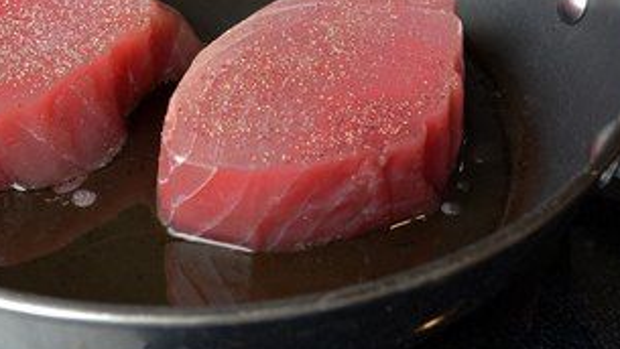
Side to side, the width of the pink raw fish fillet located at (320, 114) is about seven centimetres.
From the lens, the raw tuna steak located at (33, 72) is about sixty centimetres away.
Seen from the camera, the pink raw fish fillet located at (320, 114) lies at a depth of fifty-eight centimetres.
